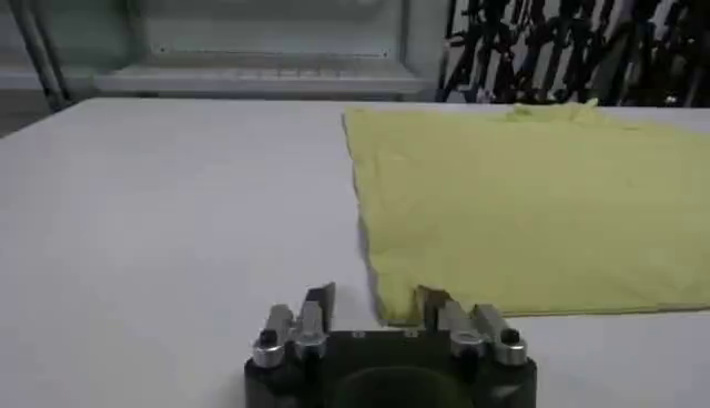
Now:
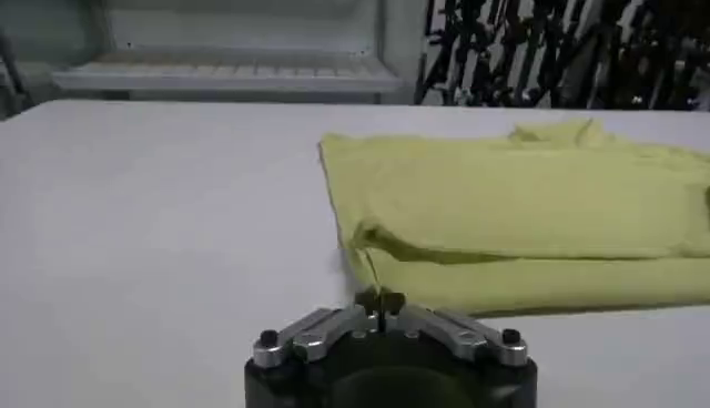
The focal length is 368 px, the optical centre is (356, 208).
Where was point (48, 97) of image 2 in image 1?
[86, 96]
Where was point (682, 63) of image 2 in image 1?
out of view
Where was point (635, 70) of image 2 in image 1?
[668, 69]
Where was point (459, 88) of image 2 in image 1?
[482, 89]
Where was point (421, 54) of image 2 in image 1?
[442, 57]
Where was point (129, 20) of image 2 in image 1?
[163, 27]
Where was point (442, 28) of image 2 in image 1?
[464, 29]
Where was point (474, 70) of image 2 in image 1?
[497, 70]
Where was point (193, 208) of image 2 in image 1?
[218, 194]
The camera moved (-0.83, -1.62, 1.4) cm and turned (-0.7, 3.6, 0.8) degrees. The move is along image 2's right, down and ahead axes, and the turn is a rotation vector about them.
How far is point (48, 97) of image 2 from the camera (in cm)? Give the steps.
Same point in image 1: (86, 96)
Lens distortion: small
Without the rotation = (86, 96) rotated by (0.7, -3.6, -0.8) degrees = (46, 89)
Parallax in y = 89 - 97 = -8 px, too small to triangulate
Estimated depth: about 90.1 cm
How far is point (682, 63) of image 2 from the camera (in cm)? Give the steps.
Same point in image 1: out of view, so can't triangulate
Estimated depth: about 128.8 cm
